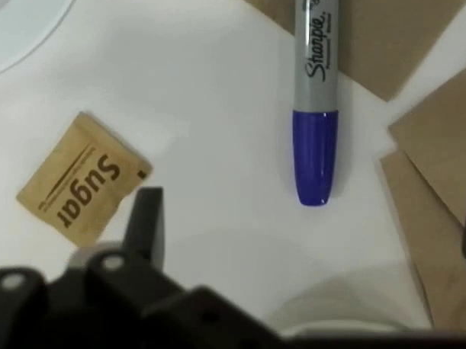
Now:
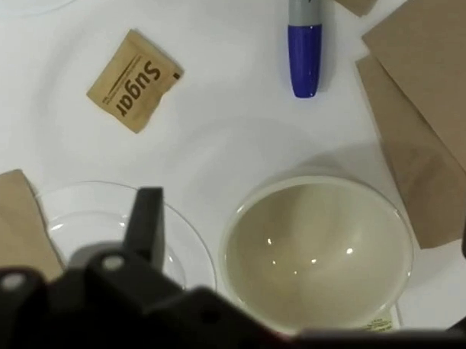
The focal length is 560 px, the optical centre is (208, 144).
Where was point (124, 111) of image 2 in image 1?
[68, 221]
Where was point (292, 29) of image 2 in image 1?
[299, 116]
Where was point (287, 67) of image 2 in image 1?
[290, 165]
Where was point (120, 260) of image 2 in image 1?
on the gripper
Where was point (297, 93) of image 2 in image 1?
[303, 199]
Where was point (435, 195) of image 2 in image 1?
out of view
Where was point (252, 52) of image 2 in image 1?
[245, 144]
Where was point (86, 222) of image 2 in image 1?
out of view
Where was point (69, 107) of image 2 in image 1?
out of view
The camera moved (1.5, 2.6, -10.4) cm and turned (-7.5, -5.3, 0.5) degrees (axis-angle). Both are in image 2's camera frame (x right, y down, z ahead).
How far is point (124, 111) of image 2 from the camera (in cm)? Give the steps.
Match in image 1: (68, 221)
Lens distortion: small
With the camera's turn undone = (68, 221) rotated by (7.5, 5.3, -0.5) degrees = (123, 147)
Shift in y = 147 − 111 = 36 px
Pixels from centre = 147 − 144 = 3 px
Depth = (focal length × move down − pixels from centre × move ahead) ÷ shift = (560 × 2.6 − 3 × (-10.4)) ÷ 36 = (1456 − (-31.2)) ÷ 36 = 1487.2 ÷ 36 = 41.3 cm
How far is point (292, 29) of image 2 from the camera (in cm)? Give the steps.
Match in image 1: (299, 116)
Lens distortion: small
With the camera's turn undone = (299, 116) rotated by (7.5, 5.3, -0.5) degrees = (354, 39)
Shift in x = 354 − 292 = 62 px
Pixels from centre = 354 − 208 = 146 px
Depth = (focal length × move right − pixels from centre × move ahead) ÷ shift = (560 × 1.5 − 146 × (-10.4)) ÷ 62 = (840 − (-1518.4)) ÷ 62 = 2358.4 ÷ 62 = 38.0 cm
